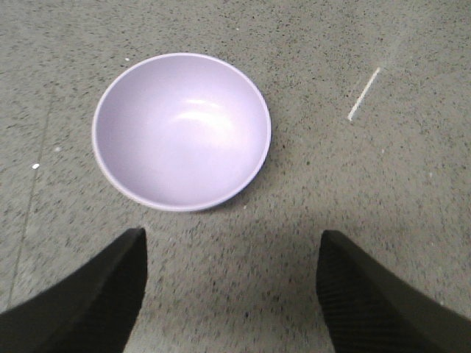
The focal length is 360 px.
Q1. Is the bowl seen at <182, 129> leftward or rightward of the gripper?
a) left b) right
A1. a

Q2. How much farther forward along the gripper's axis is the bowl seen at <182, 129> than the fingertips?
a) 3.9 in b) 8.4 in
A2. b

